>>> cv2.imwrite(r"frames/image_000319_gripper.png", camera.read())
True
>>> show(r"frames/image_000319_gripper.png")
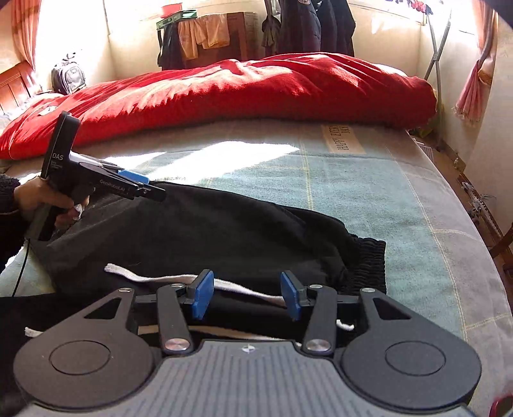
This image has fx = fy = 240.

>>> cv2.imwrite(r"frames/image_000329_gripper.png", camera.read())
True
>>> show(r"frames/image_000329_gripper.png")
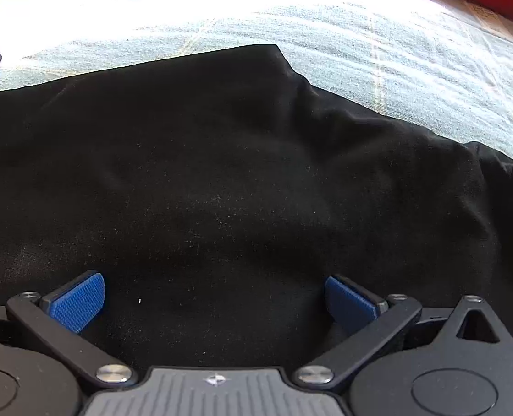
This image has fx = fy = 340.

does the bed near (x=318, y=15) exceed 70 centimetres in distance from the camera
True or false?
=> False.
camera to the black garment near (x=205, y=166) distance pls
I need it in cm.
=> 18.1 centimetres.
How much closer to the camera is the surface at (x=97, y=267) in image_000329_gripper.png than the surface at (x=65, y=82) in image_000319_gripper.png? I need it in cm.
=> 102.9 centimetres.
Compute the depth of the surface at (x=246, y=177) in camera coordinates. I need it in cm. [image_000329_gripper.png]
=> 17.7 centimetres.
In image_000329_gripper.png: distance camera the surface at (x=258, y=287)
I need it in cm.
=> 14.6 centimetres.
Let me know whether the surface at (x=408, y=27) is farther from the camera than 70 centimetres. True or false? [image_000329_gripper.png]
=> False.
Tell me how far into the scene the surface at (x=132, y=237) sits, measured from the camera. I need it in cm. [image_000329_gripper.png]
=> 15.4 centimetres.
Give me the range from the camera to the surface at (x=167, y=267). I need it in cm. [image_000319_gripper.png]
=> 26.1 centimetres.
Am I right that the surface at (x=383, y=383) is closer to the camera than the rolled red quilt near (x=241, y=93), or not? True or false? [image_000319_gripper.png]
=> True.
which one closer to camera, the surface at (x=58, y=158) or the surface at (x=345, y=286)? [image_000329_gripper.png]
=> The surface at (x=345, y=286).
